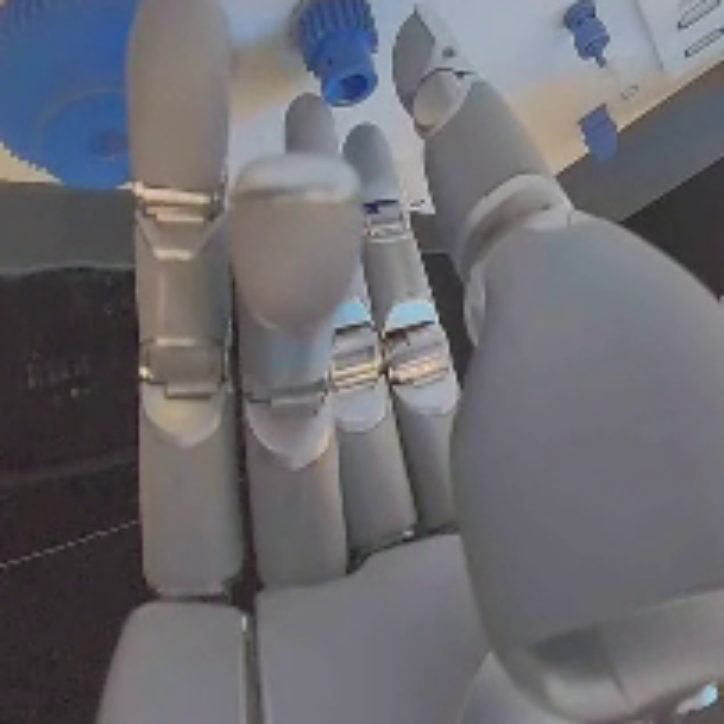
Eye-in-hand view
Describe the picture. A gray robotic hand with jointed fingers reaches toward a pale surface holding several blue parts, including a large toothed wheel.
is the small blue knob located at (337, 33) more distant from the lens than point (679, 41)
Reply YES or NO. NO
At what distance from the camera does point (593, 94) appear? 0.217 m
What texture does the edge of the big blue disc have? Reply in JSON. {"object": "big blue disc", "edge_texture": "toothed"}
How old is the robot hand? Can't tell from the photo.
